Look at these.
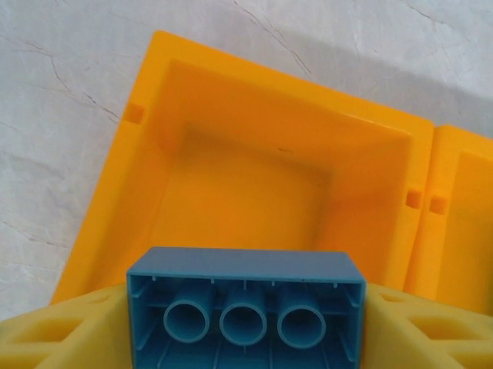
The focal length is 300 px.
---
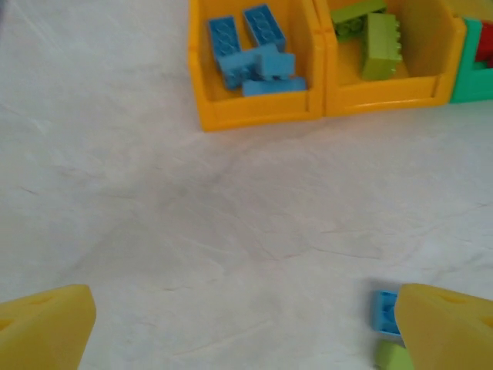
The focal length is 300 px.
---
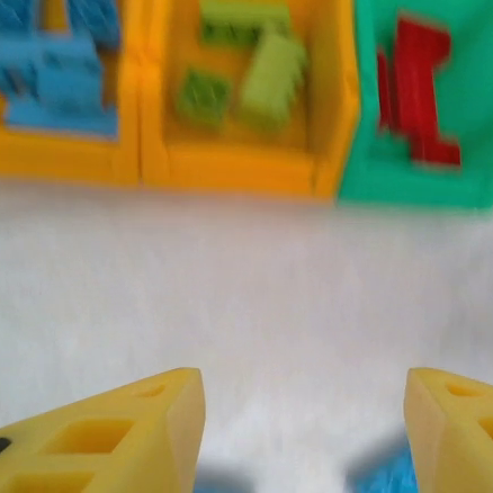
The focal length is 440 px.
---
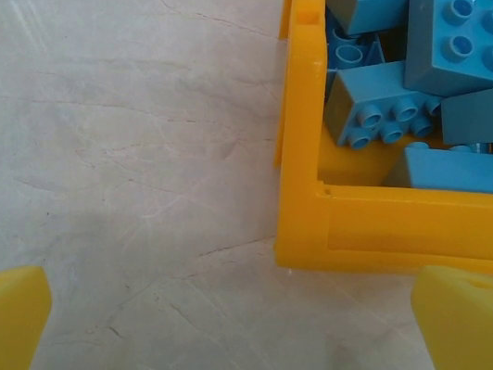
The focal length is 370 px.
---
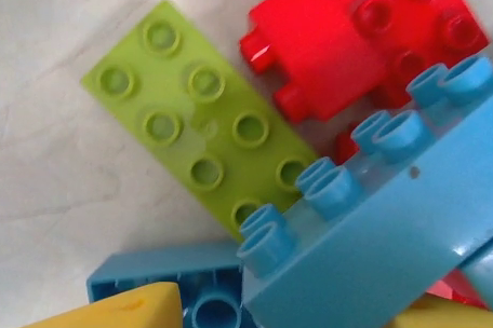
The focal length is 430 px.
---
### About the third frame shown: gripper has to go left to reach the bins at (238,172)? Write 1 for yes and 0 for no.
1

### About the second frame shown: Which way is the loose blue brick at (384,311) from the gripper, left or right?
Right

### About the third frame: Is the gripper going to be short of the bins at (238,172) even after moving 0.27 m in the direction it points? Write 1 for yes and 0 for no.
0

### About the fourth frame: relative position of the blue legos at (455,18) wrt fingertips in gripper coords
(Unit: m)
Right 0.084 m; up 0.057 m; forward 0.073 m

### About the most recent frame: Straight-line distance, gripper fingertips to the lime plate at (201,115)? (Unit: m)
0.050 m

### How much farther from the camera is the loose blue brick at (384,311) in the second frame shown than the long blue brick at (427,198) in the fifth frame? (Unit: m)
0.165 m

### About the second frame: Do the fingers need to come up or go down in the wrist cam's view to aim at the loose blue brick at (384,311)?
Down

